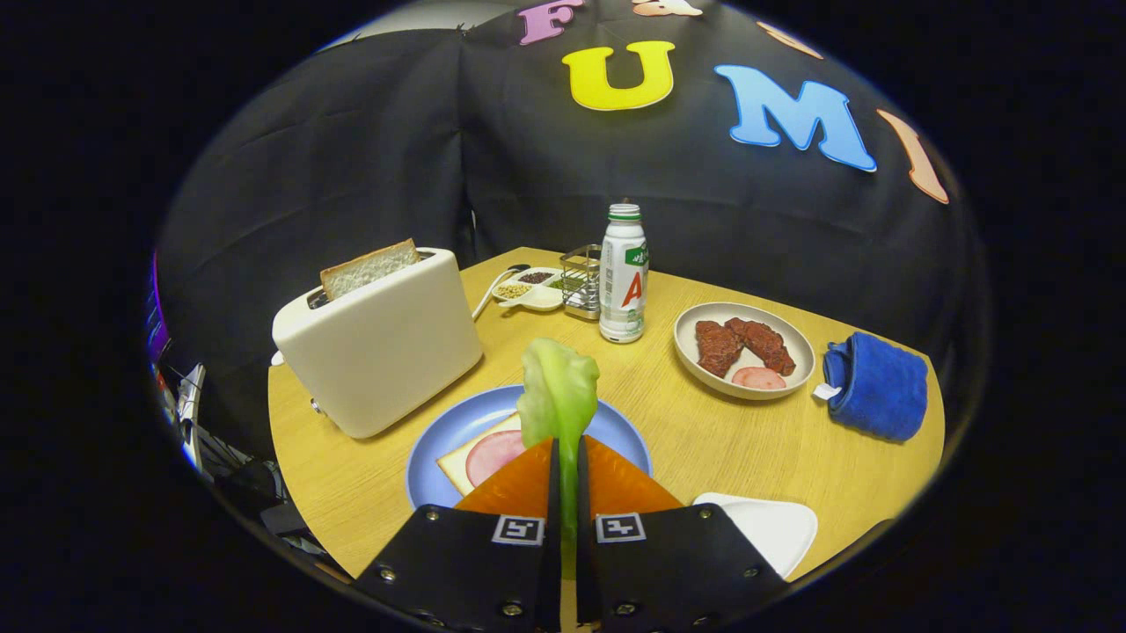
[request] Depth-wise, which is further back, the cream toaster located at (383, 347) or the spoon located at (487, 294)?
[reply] spoon
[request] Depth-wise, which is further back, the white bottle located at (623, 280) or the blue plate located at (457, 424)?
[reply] white bottle
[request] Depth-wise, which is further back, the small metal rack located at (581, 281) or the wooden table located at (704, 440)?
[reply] small metal rack
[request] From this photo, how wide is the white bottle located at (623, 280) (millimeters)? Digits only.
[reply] 59
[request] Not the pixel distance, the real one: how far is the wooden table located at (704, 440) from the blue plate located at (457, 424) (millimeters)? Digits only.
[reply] 253
